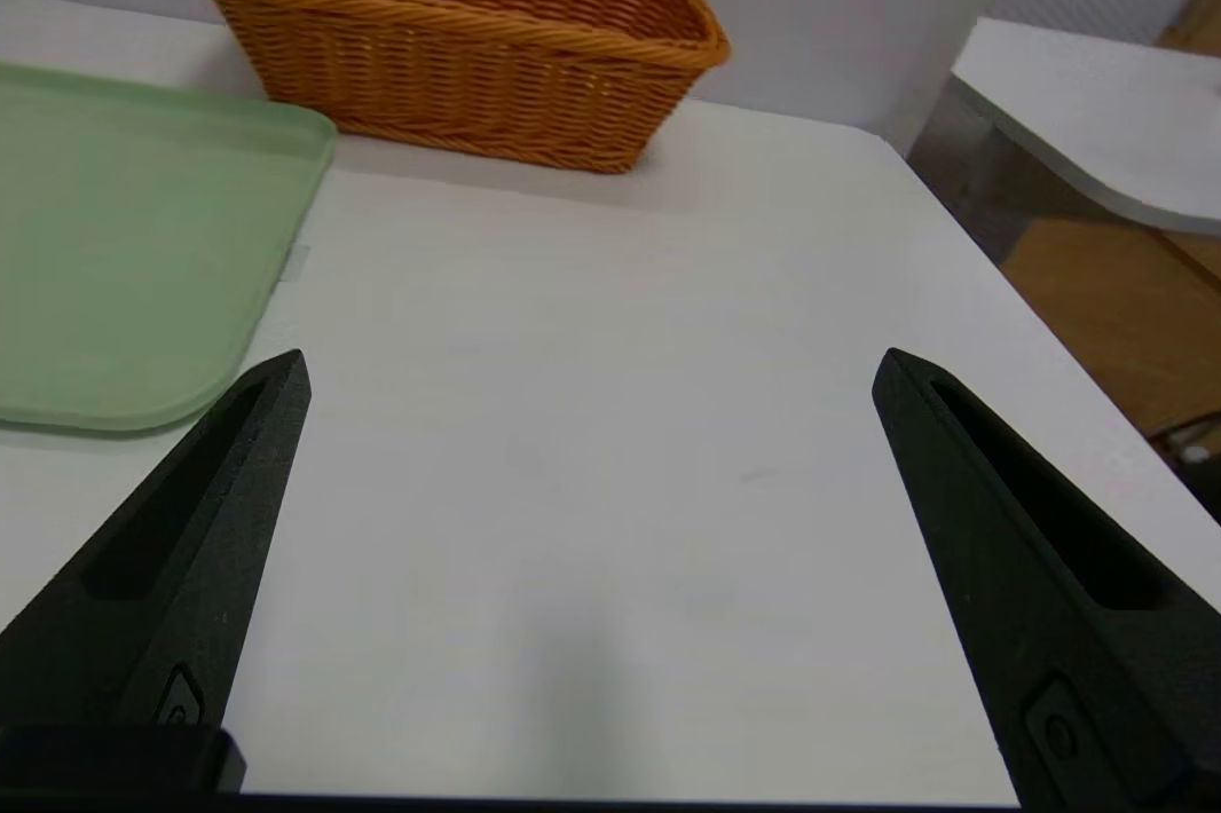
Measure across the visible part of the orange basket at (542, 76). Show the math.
Physical size ~ 24.6 cm
Edge pixels: (261, 80), (695, 80)
Size in the image = 695 - 261 = 434 px
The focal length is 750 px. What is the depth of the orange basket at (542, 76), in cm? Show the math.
Depth = focal length * physical size / size in the image = 750 * 24.6 / 434 = 42.5 cm
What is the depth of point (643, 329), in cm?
34.6
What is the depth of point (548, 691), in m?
0.21
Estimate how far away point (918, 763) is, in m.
0.21
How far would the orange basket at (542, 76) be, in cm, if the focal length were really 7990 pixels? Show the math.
Depth = focal length * physical size / size in the image = 7990 * 24.6 / 434 = 452.9 cm
